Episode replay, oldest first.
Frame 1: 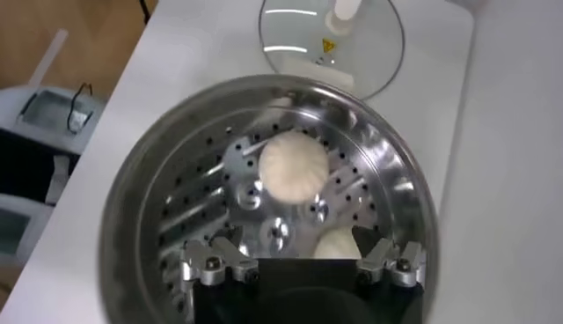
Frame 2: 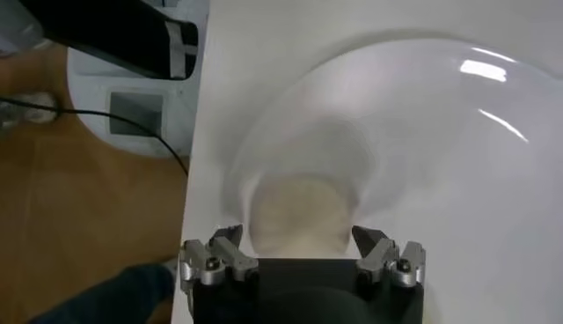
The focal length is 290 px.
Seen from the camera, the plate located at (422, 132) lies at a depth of 9.5 inches.
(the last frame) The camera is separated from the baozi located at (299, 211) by 9.3 inches.
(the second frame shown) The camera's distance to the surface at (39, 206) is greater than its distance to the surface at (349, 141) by 36.6 inches.
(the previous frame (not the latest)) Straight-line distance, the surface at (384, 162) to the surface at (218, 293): 8.9 inches.
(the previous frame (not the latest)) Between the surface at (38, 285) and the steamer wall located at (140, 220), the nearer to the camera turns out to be the steamer wall located at (140, 220).
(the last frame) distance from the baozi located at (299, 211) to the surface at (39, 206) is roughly 54.7 inches
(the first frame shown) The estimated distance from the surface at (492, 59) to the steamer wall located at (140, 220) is 26.1 inches.
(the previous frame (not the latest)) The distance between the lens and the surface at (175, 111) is 10.0 inches.
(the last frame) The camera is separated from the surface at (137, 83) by 32.9 inches.
